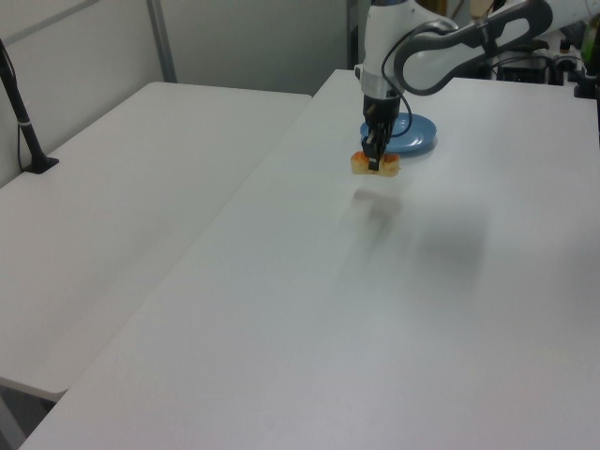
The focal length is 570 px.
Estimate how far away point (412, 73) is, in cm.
97.2
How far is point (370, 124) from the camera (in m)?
1.17
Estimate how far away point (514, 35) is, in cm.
91.0
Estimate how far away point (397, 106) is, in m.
1.15
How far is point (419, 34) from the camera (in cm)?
99.2
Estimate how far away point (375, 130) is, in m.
1.17
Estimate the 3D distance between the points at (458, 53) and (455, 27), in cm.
12.6
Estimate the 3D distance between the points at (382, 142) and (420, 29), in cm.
25.5
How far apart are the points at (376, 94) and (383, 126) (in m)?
0.10
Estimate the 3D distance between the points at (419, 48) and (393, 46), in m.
0.10
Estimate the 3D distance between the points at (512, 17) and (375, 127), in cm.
34.7
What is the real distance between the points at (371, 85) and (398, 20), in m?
0.13
